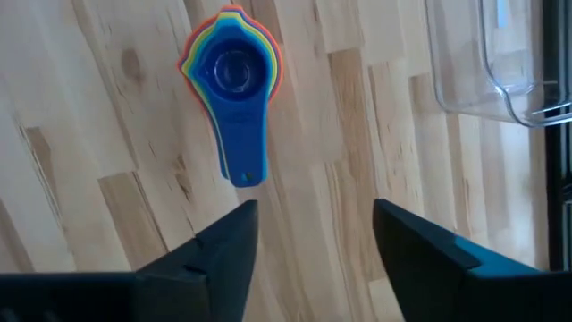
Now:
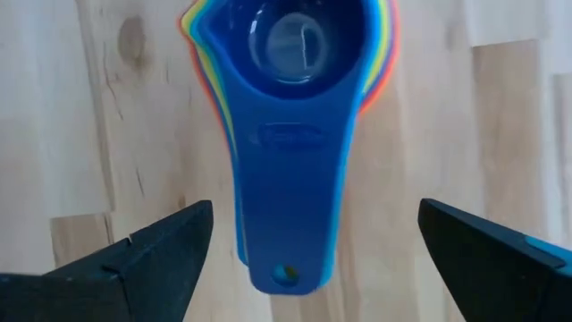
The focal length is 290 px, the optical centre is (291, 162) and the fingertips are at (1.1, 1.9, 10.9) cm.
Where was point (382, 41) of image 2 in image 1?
[273, 68]
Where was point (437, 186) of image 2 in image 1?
[318, 131]
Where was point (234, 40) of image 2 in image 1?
[210, 78]
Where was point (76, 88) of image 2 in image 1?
[99, 98]
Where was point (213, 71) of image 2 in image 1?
[202, 93]
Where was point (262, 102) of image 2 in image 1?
[226, 104]
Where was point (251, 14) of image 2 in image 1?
[215, 65]
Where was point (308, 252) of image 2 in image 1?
[255, 166]
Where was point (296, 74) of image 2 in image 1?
[239, 89]
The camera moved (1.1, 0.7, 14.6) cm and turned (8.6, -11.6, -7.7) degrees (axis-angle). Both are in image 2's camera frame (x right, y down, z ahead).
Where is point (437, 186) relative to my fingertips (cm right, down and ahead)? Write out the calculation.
In image 1: (318, 131)
Lens distortion: small
Without the rotation = (318, 131) rotated by (-8.6, 11.6, 7.7) degrees = (380, 182)
Parallax in x = 380 - 437 = -57 px
Pixels from centre = 380 - 291 = 89 px
Depth = (focal length * move right - pixels from centre * move ahead) / parallax = (290 * 1.1 - 89 * 14.6) / (-57) = (319 - 1299.4) / (-57) = -980.4 / (-57) = 17.2 cm
Right of the camera = (x - centre x) * depth / focal length = (437 - 291) * 17.2 / 290 = 8.7 cm
Down from the camera = (y - centre y) * depth / focal length = (186 - 162) * 17.2 / 290 = 1.4 cm
From the fingertips = (right, down, depth) - fingertips = (8.7, 1.4, 17.2) - (1.1, 1.9, 10.9) = (7.6, -0.5, 6.3) cm
Would closing now pinch that exact spot? no
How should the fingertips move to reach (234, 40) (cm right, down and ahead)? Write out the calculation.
In image 1: (210, 78)
Lens distortion: small
Without the rotation = (210, 78) rotated by (-8.6, 11.6, 7.7) degrees = (280, 120)
Parallax in y = 120 - 40 = 80 px
Pixels from centre = 120 - 162 = -42 px
Depth = (focal length * move down - pixels from centre * move ahead) / parallax = (290 * 0.7 - (-42) * 14.6) / 80 = (203 - (-613.2)) / 80 = 816.2 / 80 = 10.2 cm
Right of the camera = (x - centre x) * depth / focal length = (234 - 291) * 10.2 / 290 = -2.0 cm
Down from the camera = (y - centre y) * depth / focal length = (40 - 162) * 10.2 / 290 = -4.3 cm
From the fingertips = (right, down, depth) - fingertips = (-2.0, -4.3, 10.2) - (1.1, 1.9, 10.9) = (-3.1, -6.2, -0.7) cm
Would closing now pinch that exact spot? no
